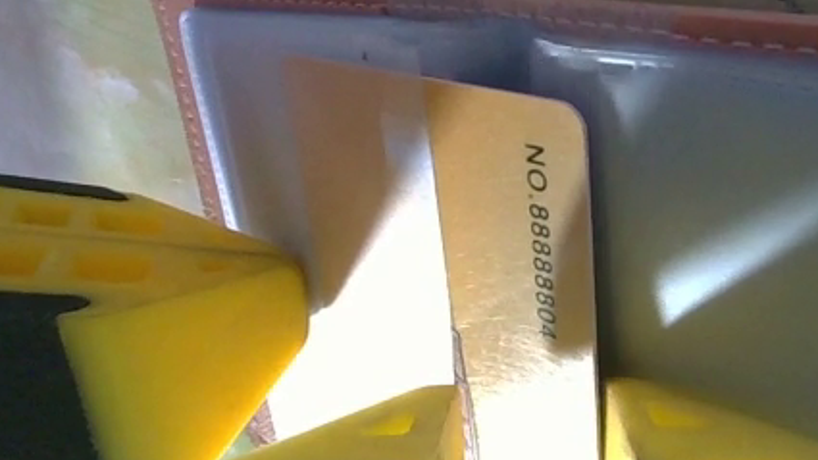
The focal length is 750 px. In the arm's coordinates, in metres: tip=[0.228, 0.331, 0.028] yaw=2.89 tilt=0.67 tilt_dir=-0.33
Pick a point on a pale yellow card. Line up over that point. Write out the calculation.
Pale yellow card: pixel (495, 220)
Going straight down, the gripper lands at: (561, 388)
Gap right in the picture ≈ -0.010 m
Gap up in the picture ≈ 0.021 m
Picture right, in the arm's axes = (cos(yaw), sin(yaw)) = (cos(2.89), sin(2.89)) = (-0.969, 0.249)
Picture up, in the arm's axes = (-sin(yaw), cos(yaw)) = (-0.249, -0.969)
Move = gap right × picture right + gap up × picture up = -0.010 × (-0.969, 0.249) + 0.021 × (-0.249, -0.969) = (0.004, -0.023) m
Goal = tip + move = (0.228, 0.331) + (0.004, -0.023) = (0.232, 0.308) m
Distance to move = √(0.004² + (-0.023)²) = 0.023 m
Already lined up (within 0.02 m)? 0.023 ≥ 0.02, so no
